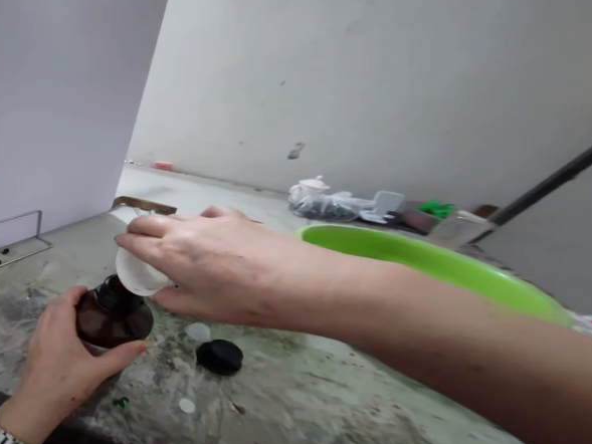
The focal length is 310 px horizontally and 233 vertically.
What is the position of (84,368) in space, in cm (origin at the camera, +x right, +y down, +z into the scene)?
(-13.9, 15.8, 21.1)

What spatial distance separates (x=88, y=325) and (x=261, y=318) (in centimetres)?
16.2

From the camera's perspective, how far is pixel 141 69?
0.550 meters

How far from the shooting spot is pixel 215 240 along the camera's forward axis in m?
0.193

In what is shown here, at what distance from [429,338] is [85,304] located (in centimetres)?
22.1

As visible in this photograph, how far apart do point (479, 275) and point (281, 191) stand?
0.764m

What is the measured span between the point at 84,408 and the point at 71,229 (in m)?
0.437

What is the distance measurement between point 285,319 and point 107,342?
0.177 m

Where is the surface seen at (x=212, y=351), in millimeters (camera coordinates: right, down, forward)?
(-78, 213, 409)

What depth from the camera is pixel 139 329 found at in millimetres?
269

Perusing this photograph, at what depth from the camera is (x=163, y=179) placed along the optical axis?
1172 mm

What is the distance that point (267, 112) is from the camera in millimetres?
1276

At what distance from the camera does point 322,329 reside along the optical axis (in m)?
0.176

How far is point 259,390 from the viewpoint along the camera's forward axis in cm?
41.9

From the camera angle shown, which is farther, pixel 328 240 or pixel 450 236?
pixel 450 236

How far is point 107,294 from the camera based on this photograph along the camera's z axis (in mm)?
239

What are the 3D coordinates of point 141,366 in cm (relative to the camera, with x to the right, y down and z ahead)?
(-14.6, 22.9, 34.7)

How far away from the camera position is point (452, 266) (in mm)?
750

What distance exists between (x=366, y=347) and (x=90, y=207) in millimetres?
583
